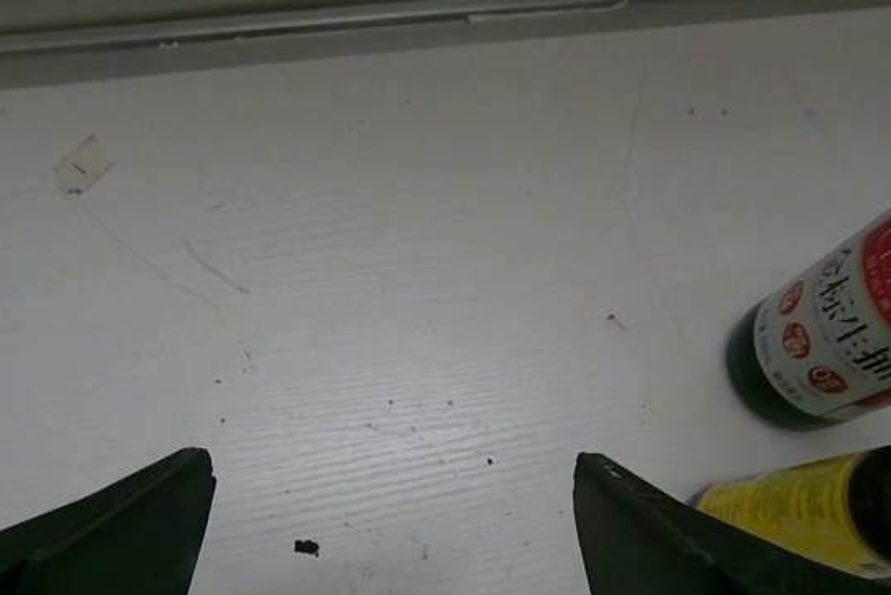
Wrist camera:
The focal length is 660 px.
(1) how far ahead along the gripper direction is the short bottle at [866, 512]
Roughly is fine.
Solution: around 1 centimeter
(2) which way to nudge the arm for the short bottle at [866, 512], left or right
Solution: right
